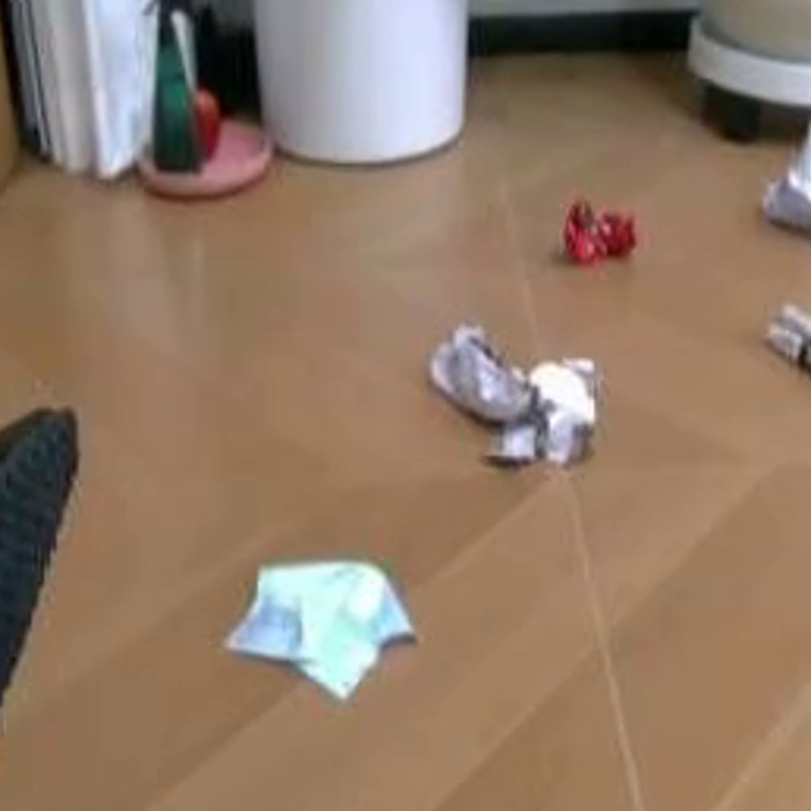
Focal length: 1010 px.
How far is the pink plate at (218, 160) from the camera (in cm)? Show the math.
Real span ≈ 20.6 cm
Endpoints: (150, 190), (265, 141)
Span in pixels = sqrt((265 - 150)^2 + (190 - 141)^2) = 125 px
Distance from the camera = focal length * real span / span in pixels = 1010 * 20.6 / 125 = 166.4 cm
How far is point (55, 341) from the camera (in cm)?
121.2
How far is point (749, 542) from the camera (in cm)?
90.1
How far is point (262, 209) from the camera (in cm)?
148.6
